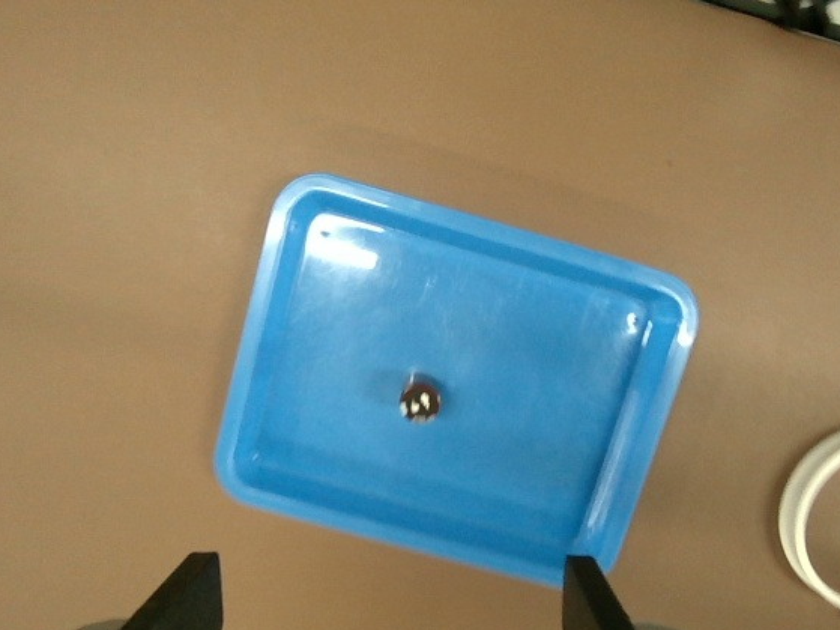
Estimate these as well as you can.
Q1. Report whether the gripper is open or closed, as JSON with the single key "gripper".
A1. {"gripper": "open"}

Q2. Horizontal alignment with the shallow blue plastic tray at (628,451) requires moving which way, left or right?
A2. right

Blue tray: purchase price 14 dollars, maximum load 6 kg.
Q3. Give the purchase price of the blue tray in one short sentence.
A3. The blue tray's purchase price is 14 dollars.

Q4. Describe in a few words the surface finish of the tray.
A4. smooth and glossy

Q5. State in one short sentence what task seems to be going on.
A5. The gripper seems to be positioned to pick up the small dark, shiny object from the blue tray.

